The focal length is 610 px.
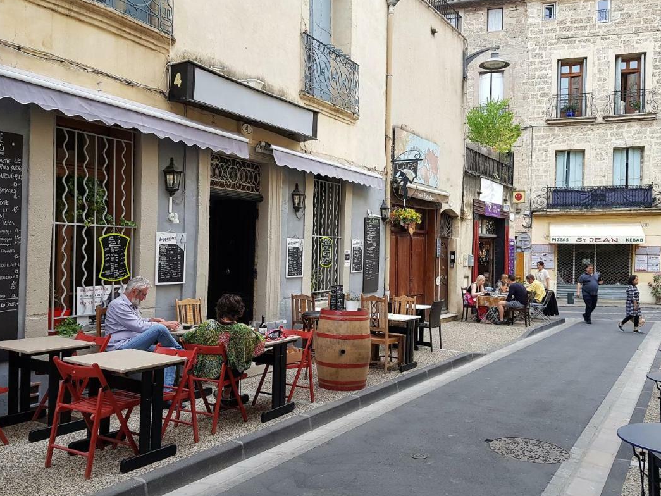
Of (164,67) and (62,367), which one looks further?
(164,67)

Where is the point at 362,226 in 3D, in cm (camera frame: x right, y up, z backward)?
(63, 42, -1188)

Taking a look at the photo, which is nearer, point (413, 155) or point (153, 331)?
point (153, 331)

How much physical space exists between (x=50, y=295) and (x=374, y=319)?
447 centimetres

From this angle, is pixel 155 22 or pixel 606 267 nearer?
pixel 155 22

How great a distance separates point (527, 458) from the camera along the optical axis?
5.28m

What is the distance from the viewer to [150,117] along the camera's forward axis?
6627mm

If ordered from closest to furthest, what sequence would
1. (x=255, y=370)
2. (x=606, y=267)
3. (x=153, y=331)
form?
(x=153, y=331), (x=255, y=370), (x=606, y=267)

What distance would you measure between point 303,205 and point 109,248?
384 cm

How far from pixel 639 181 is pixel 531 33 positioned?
8.39 meters

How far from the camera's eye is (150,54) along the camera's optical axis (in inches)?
284

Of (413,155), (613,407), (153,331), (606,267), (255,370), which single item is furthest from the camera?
(606,267)

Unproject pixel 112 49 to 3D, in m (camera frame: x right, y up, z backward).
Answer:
(-2.37, 2.16, -6.76)

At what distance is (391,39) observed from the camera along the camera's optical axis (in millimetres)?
12718

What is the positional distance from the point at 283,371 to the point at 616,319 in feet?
52.4

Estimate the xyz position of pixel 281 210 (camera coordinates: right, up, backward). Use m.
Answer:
(-0.75, 0.58, -9.49)

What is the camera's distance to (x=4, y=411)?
577 centimetres

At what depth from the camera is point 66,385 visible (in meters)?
5.02

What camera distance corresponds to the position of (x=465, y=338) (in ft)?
41.4

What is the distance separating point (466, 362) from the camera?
1019cm

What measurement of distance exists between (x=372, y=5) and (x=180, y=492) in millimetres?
10243

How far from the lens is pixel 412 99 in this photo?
14.0 metres

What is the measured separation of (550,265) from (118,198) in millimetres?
24567
